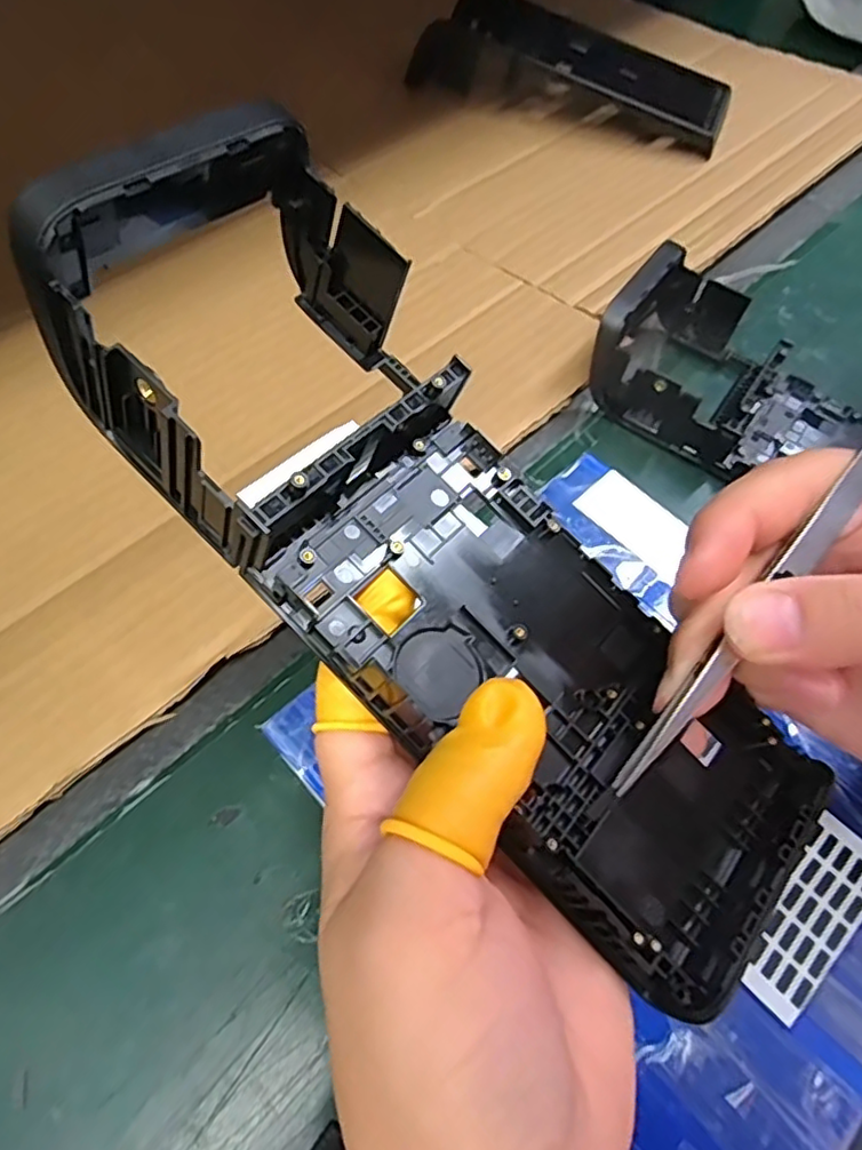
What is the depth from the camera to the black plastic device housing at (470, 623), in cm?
16.8
